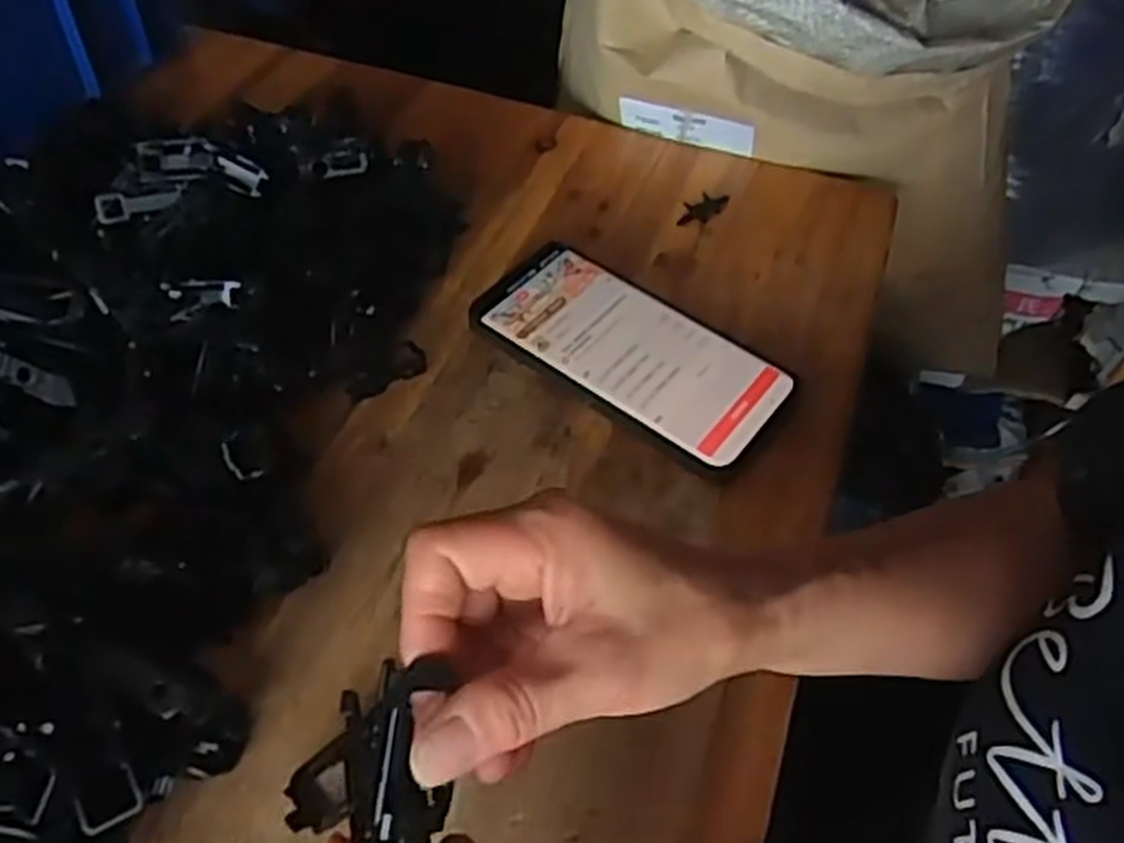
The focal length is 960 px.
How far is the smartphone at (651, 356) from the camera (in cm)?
49.5
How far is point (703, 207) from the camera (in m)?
0.595
